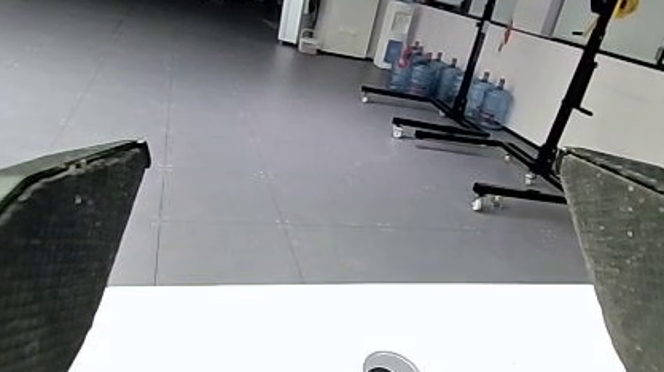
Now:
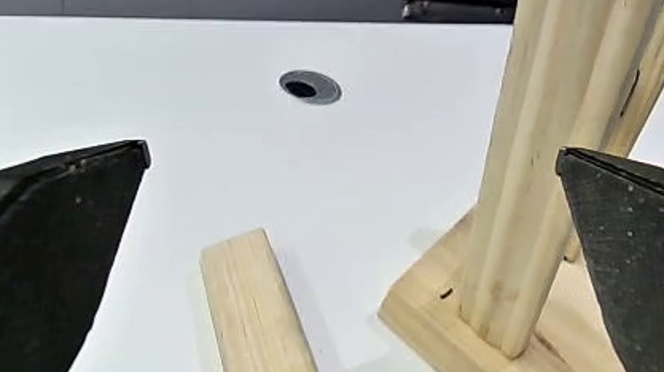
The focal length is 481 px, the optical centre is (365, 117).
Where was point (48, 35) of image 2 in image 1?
[166, 309]
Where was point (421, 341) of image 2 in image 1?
out of view
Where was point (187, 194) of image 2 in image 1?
out of view
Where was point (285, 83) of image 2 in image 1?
[368, 370]
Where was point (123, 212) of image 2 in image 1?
on the gripper
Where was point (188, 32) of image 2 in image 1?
[283, 301]
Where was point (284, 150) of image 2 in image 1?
out of view
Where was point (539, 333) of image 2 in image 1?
out of view
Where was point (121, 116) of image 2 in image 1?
out of view
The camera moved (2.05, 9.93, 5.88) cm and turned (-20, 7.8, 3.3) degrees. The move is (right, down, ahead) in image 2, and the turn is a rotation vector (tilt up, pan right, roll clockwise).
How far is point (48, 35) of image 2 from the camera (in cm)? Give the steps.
Same point in image 1: (166, 309)
Lens distortion: small
Without the rotation = (166, 309) rotated by (20, -7.8, -3.3) degrees = (110, 150)
Shift in y = 150 − 35 = 115 px
Pixels from centre = 150 − 117 = 33 px
Depth = (focal length × move down − pixels from centre × move ahead) ÷ shift = (481 × 9.93 − 33 × 5.88) ÷ 115 = (4776.33 − 194.04) ÷ 115 = 4582.29 ÷ 115 = 39.8 cm
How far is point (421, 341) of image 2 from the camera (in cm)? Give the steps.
Same point in image 1: out of view, so can't triangulate
Estimated depth ≈ 24.8 cm
